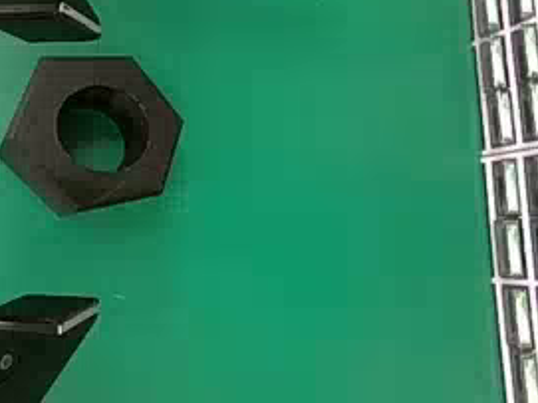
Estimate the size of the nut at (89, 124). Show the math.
Real span ≈ 8.5 cm
Edge pixels: (89, 58), (89, 209)
Apparent span = 209 − 58 = 151 px
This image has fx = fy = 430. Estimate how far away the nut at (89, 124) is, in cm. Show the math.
Distance = focal length × real span / apparent span = 430 × 8.5 / 151 = 24.2 cm
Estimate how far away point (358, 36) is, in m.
0.463
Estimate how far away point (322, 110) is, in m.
0.417
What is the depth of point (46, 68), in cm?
22.7
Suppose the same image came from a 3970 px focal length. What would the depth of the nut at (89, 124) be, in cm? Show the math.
Distance = focal length × real span / apparent span = 3970 × 8.5 / 151 = 223.5 cm
